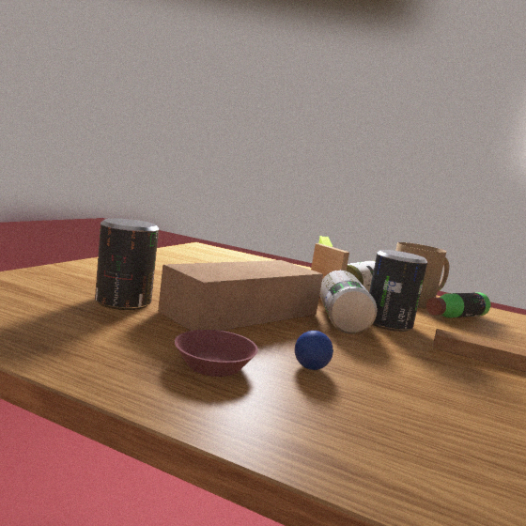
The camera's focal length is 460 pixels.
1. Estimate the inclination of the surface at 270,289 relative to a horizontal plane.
about 90°
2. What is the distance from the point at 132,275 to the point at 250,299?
about 153mm
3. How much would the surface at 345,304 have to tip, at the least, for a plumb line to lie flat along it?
about 0°
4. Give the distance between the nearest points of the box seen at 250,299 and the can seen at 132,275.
about 18mm
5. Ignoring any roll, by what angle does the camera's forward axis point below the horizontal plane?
about 11°
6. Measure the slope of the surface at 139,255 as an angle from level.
about 90°
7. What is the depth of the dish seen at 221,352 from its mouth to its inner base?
about 19mm
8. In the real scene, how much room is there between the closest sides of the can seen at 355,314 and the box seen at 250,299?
about 4mm
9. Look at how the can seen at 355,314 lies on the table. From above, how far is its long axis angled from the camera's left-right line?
about 90°
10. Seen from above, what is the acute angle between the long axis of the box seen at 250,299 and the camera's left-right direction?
about 43°
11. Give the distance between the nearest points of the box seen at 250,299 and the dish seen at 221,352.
about 40mm
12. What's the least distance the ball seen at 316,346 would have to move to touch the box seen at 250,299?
about 108mm
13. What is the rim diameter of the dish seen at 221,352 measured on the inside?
about 80mm
